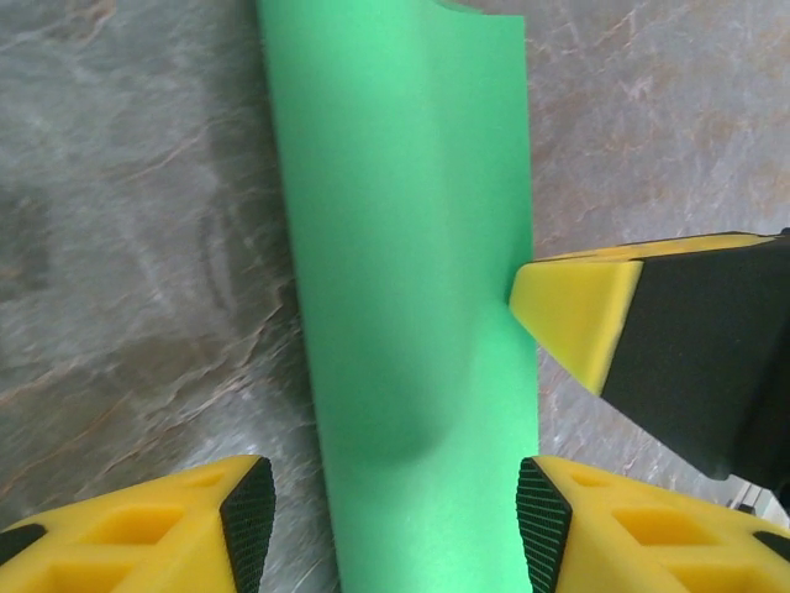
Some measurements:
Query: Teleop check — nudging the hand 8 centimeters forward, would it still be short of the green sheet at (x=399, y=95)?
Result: no
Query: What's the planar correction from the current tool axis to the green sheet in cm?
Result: right by 0.0 centimeters, then up by 6.6 centimeters
